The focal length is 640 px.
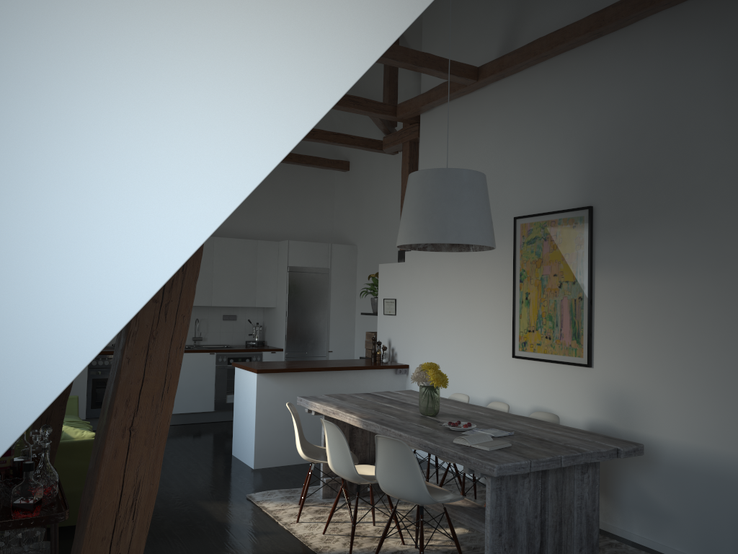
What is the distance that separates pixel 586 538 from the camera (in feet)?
12.2

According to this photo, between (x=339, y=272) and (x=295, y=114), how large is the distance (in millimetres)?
7679

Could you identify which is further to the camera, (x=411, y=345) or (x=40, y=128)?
(x=411, y=345)

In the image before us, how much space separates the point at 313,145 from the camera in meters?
9.62

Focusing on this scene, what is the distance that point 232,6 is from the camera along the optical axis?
47.4 inches

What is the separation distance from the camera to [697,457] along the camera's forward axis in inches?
155

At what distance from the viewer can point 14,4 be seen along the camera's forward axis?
1022mm

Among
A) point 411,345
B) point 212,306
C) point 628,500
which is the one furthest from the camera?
point 212,306

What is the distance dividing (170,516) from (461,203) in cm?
299

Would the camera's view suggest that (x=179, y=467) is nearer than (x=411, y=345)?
Yes

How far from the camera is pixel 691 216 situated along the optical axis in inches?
159

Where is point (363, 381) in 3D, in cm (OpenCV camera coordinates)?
(-5, 106, 648)

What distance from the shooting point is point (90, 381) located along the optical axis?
7296mm

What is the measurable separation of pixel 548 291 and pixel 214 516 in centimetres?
301

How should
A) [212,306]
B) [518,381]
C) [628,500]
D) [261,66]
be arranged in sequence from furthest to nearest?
[212,306], [518,381], [628,500], [261,66]

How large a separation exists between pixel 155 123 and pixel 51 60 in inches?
7.3

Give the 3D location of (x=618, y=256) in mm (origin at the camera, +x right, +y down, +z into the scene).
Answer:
(1759, -145, 4502)

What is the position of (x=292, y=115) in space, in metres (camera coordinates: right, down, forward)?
(-0.15, -0.32, 1.26)

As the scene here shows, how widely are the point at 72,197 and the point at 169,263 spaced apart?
0.19 meters

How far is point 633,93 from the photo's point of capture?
175 inches

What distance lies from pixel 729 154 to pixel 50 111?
3912 mm

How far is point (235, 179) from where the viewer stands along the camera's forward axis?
3.94ft

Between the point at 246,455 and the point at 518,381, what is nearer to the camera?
the point at 518,381
